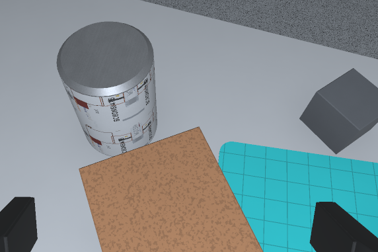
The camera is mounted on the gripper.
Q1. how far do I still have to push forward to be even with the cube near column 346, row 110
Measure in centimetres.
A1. About 17 cm.

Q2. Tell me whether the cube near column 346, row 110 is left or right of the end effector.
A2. The answer is right.

